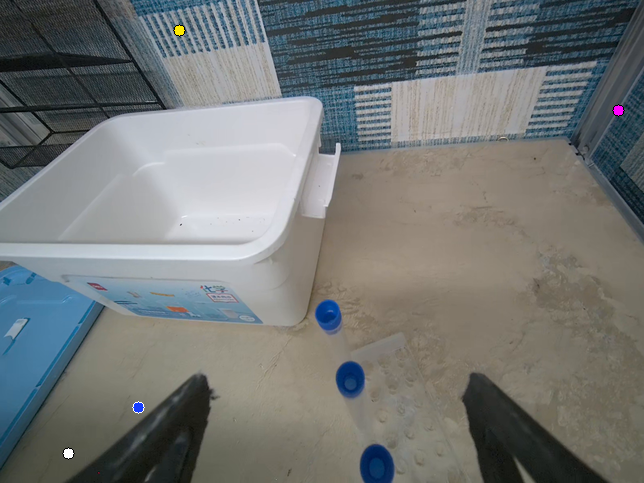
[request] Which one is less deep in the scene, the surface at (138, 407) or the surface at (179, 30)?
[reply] the surface at (138, 407)
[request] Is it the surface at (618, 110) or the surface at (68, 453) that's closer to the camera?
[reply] the surface at (68, 453)
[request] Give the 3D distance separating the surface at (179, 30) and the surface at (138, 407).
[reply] roughly 21.4 inches
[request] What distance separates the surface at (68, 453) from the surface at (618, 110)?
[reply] roughly 34.5 inches
